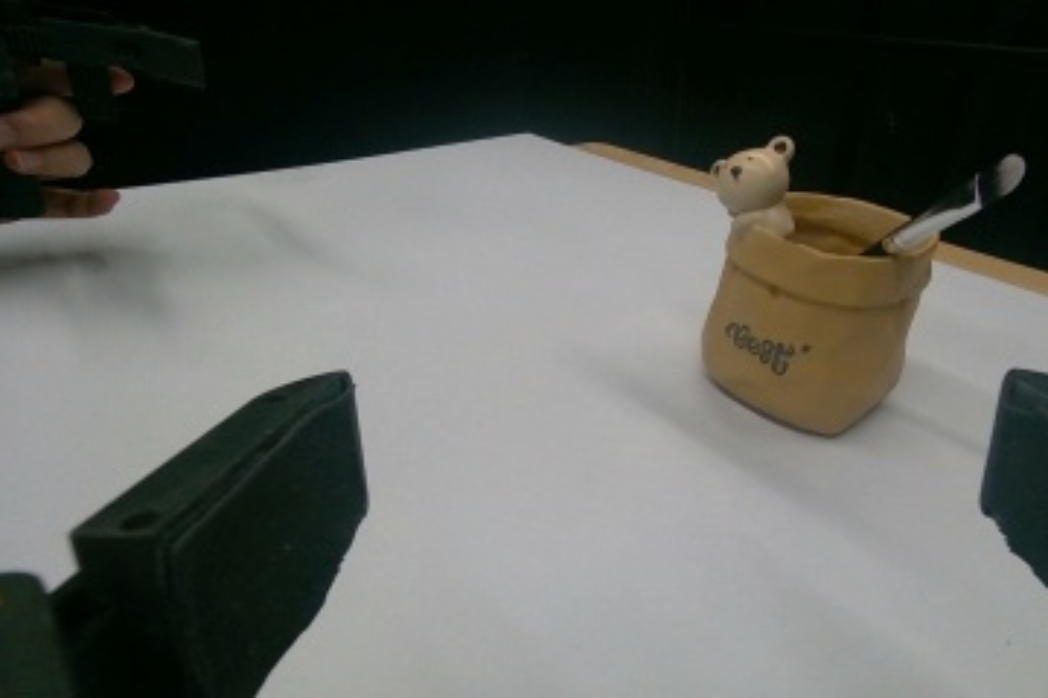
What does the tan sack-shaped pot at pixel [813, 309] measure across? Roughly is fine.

It's about 0.07m across.

